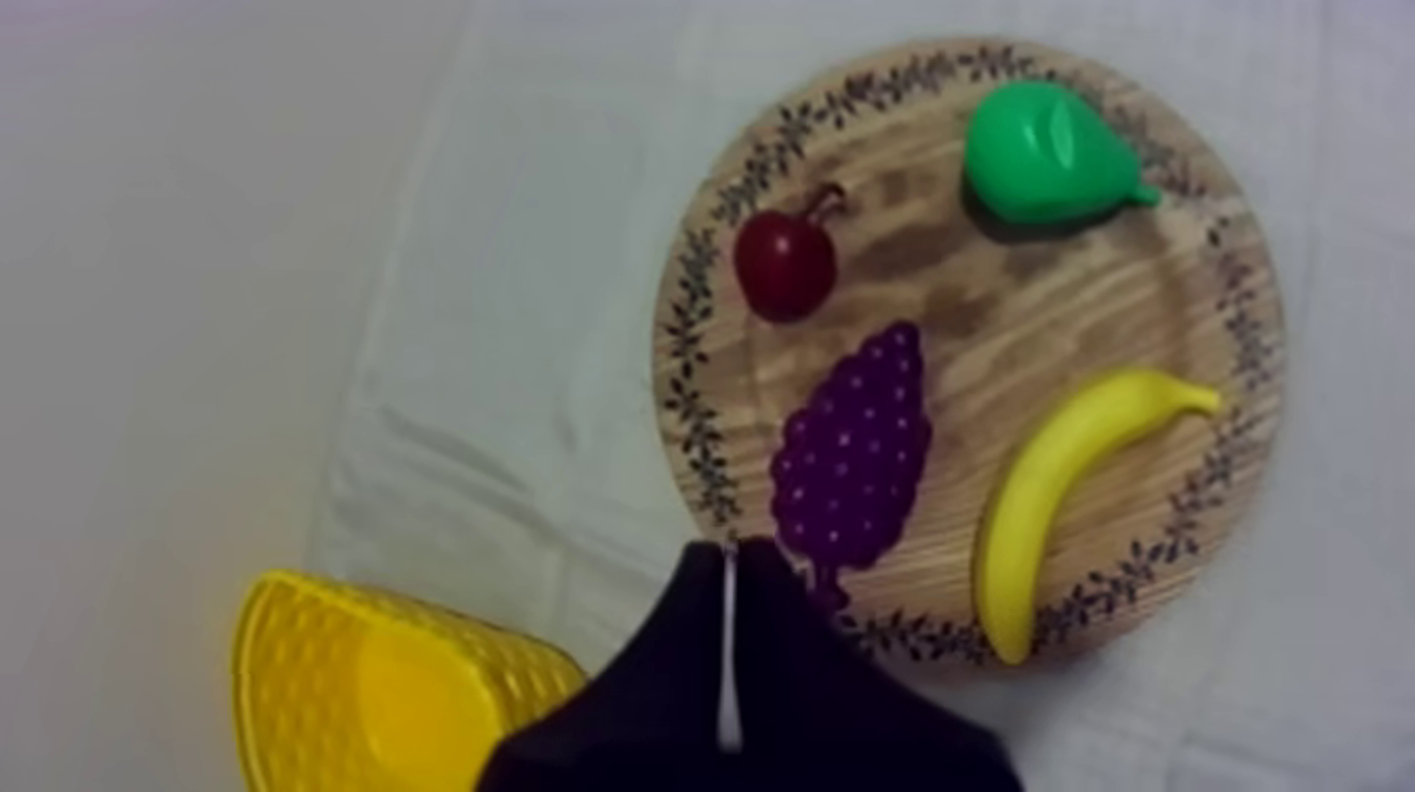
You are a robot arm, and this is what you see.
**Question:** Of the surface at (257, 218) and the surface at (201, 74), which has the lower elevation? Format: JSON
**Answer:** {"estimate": "surface at (257, 218)"}

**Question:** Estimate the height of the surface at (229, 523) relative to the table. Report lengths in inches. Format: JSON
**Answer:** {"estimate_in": 3.1}

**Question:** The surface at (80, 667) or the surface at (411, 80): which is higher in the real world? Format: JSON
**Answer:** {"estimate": "surface at (80, 667)"}

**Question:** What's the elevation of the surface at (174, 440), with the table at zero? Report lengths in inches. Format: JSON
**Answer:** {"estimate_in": 5.4}

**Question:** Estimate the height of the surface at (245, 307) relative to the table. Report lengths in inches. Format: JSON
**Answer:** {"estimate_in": 4.0}

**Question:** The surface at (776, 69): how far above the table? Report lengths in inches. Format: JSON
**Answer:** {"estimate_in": 0.0}

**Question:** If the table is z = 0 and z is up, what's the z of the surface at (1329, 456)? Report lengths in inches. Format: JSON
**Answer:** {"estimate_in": 0.0}

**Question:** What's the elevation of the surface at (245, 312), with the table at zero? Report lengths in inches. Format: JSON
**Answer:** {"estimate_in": 4.0}

